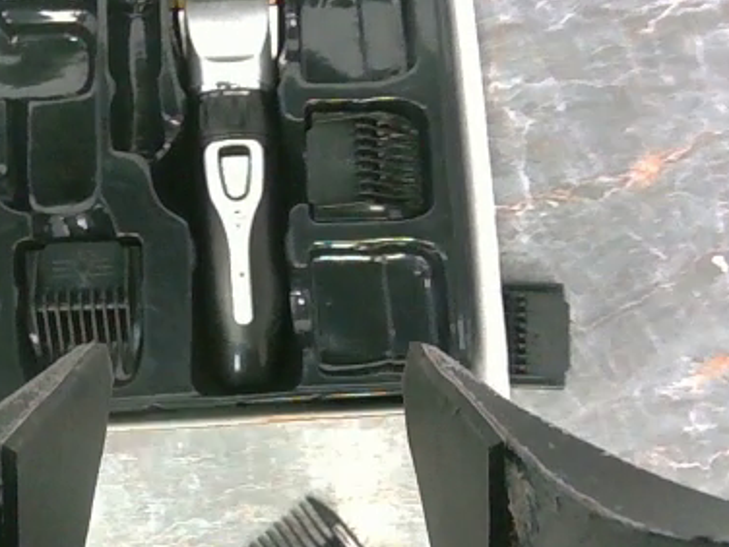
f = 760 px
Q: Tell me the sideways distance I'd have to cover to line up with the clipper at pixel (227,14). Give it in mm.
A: 13 millimetres left.
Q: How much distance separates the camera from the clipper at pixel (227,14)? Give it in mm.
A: 331 millimetres.
